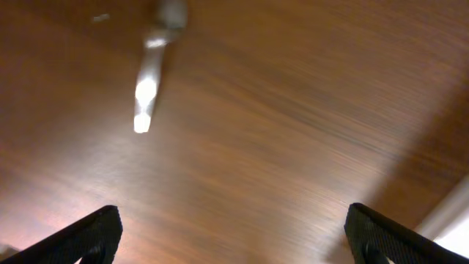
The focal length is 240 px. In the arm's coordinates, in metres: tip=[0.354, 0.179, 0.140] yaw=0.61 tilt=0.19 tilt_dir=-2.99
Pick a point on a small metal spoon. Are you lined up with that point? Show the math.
Small metal spoon: pixel (170, 23)
Spot straight below the gripper: (261, 113)
Offset right in the picture ~ -0.086 m
Offset up in the picture ~ 0.080 m
Picture right, in the arm's axes = (cos(yaw), sin(yaw)) = (cos(0.61), sin(0.61)) = (0.820, 0.573)
Picture up, in the arm's axes = (-sin(yaw), cos(yaw)) = (-0.573, 0.820)
Move = offset right * picture right + offset up * picture up = -0.086 * (0.820, 0.573) + 0.080 * (-0.573, 0.820) = (-0.116, 0.016) m
Target = tip + move = (0.354, 0.179) + (-0.116, 0.016) = (0.238, 0.195) m
Length of the move = sqrt((-0.116)**2 + 0.016**2) = 0.117 m
Lined up (within 0.02 m)? 0.117 >= 0.02, so no
